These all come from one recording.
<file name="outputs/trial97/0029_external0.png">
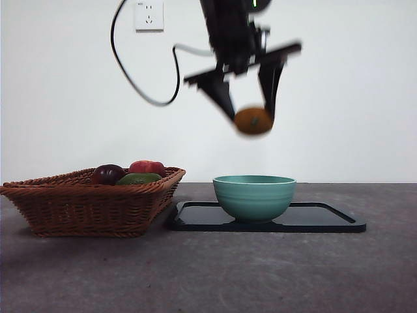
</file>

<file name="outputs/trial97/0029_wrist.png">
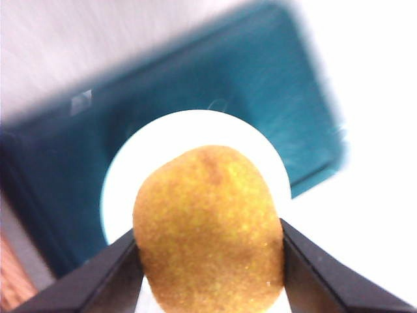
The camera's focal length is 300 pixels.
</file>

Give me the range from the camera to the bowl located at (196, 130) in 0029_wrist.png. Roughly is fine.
0.21 metres

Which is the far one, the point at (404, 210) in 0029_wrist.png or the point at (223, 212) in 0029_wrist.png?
The point at (404, 210) in 0029_wrist.png

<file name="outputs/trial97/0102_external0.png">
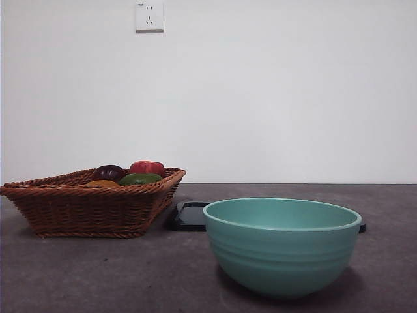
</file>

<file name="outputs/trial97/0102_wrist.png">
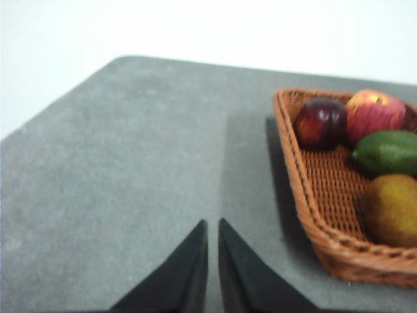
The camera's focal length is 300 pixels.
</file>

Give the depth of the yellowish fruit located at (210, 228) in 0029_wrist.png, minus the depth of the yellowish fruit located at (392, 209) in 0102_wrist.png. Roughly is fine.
-0.15 metres

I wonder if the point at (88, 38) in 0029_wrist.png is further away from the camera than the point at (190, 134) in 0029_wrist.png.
Yes

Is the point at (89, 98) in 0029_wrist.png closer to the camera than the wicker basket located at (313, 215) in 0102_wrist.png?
No

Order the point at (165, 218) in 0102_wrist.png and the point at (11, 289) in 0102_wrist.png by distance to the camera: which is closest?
The point at (11, 289) in 0102_wrist.png

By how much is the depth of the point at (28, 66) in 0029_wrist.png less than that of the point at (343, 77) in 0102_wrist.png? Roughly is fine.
0.46 metres

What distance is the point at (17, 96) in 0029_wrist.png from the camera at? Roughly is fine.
0.24 metres

